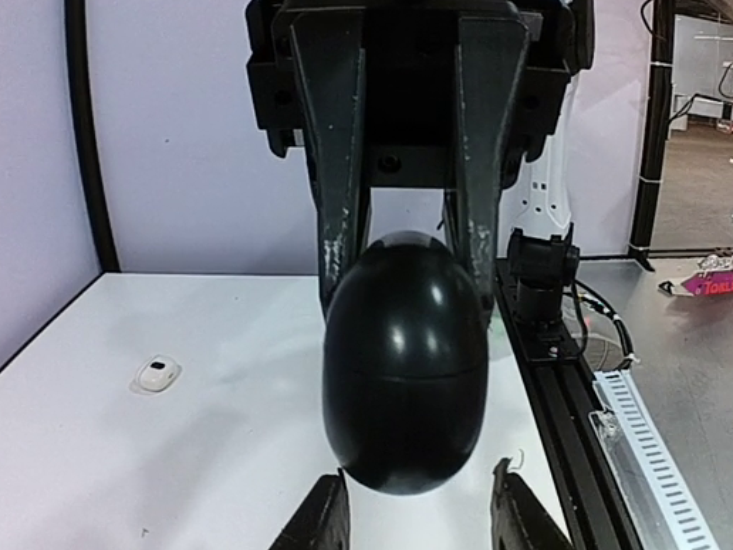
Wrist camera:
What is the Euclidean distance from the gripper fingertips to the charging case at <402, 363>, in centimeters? 4.7 centimeters.
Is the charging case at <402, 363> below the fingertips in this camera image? No.
